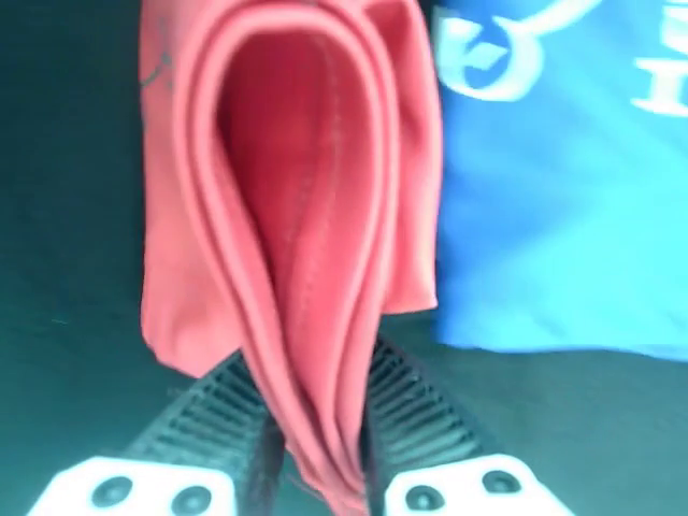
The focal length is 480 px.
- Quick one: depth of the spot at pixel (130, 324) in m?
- 0.24 m
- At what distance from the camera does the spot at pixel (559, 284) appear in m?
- 0.18 m
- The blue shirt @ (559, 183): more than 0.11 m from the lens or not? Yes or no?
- Yes
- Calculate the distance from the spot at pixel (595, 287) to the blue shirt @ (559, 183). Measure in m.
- 0.04 m
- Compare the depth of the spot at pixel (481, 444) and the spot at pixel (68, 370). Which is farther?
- The spot at pixel (68, 370)
